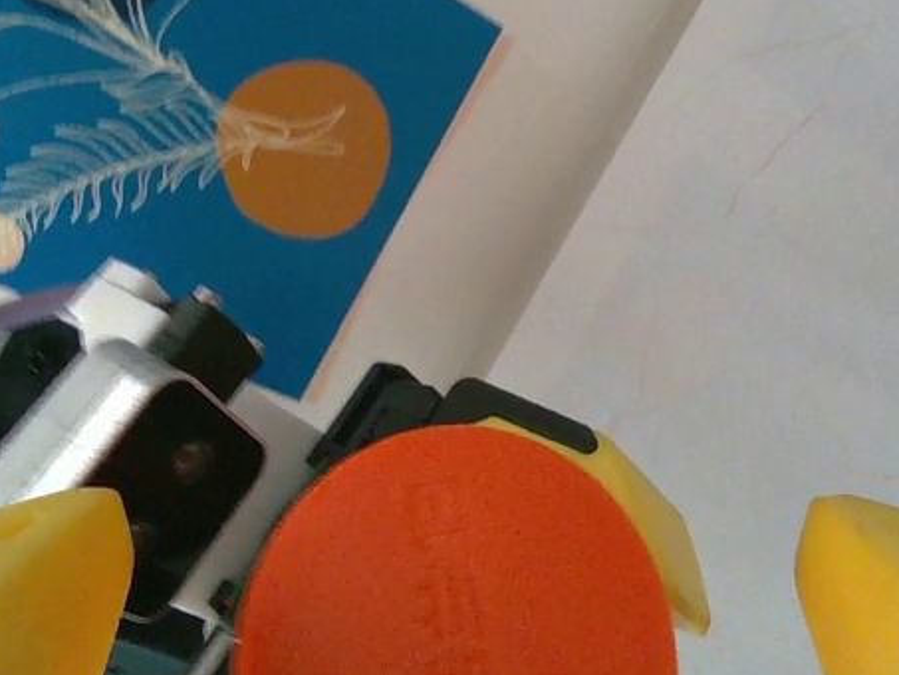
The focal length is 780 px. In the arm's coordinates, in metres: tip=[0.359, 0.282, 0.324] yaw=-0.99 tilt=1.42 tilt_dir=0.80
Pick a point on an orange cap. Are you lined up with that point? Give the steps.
Orange cap: at (453, 578)
Where the gripper would land if it went straight down: (463, 528)
Offset right in the image ≈ -0.002 m
Offset up in the image ≈ -0.006 m
Image right, in the arm's axes = (cos(yaw), sin(yaw)) = (cos(-0.99), sin(-0.99)) = (0.549, -0.836)
Image up, in the arm's axes = (-sin(yaw), cos(yaw)) = (0.836, 0.549)
Move = offset right × image right + offset up × image up = -0.002 × (0.549, -0.836) + (-0.006) × (0.836, 0.549) = (-0.006, -0.002) m
New position = tip + move = (0.359, 0.282) + (-0.006, -0.002) = (0.353, 0.280) m
Distance to move = √((-0.006)² + (-0.002)²) = 0.006 m
Lined up (within 0.02 m)? 0.006 < 0.02, so yes
